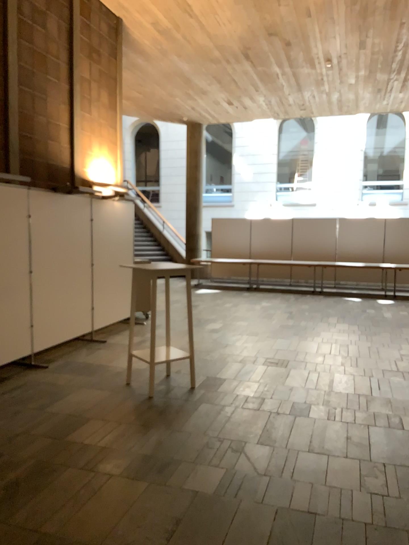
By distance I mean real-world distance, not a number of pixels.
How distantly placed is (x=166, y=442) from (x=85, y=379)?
1566 millimetres

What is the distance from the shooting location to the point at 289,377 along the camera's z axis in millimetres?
4590

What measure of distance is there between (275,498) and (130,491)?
82 cm

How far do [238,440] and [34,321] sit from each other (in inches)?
110

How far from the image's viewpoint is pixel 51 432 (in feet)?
11.0

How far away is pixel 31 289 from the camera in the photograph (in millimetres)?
4938

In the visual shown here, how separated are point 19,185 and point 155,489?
347cm

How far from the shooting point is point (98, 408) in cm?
379

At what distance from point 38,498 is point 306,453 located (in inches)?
67.1

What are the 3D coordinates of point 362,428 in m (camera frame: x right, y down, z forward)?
(1.22, 1.24, 3.51)

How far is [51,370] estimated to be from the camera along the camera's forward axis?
4723 mm

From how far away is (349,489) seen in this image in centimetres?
267

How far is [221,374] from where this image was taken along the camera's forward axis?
4.64 meters

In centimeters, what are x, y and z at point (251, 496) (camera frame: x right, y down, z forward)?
(27, 130, 259)

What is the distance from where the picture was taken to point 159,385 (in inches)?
172

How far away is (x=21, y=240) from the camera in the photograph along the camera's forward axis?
480cm

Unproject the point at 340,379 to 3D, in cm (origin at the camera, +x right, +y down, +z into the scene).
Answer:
(136, 111, 453)
